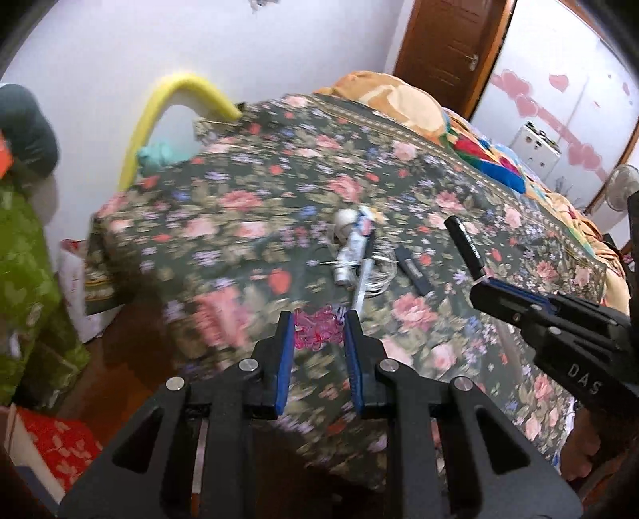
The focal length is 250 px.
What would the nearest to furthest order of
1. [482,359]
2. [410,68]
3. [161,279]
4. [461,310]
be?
[161,279] → [482,359] → [461,310] → [410,68]

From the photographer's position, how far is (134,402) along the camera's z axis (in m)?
0.470

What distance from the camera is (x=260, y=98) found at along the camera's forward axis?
1.099 m

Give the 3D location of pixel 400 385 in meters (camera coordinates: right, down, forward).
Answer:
(0.025, 0.040, 0.066)

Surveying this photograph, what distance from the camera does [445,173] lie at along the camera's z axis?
0.427 metres

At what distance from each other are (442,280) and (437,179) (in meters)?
0.229

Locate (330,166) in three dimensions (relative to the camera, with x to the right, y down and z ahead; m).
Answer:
(0.019, -0.163, 0.420)

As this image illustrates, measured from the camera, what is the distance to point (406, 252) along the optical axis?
0.323 m

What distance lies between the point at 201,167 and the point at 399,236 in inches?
12.40

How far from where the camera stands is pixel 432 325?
26.5cm

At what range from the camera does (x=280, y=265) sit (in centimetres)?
27.2

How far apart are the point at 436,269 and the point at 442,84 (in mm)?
2679

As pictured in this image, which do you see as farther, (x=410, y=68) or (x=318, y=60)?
(x=410, y=68)

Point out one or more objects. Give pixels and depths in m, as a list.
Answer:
- floral bedspread (240,192): 0.321 m
- pen (465,246): 0.146 m
- yellow rail (148,120): 0.626 m

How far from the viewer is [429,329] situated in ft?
0.856

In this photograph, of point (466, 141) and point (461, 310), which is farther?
point (466, 141)

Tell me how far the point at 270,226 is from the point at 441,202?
0.332 metres

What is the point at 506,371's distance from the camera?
0.232 meters
